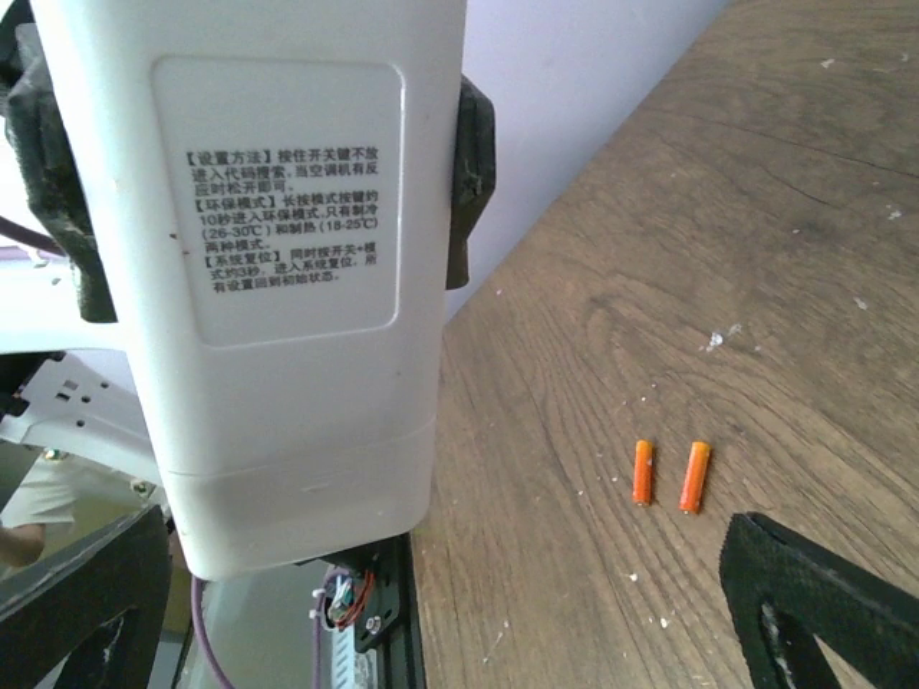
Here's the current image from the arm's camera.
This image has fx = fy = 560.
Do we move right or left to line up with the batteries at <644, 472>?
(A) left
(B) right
B
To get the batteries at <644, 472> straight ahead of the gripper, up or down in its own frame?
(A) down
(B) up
A
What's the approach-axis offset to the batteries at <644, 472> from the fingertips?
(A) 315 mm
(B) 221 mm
B
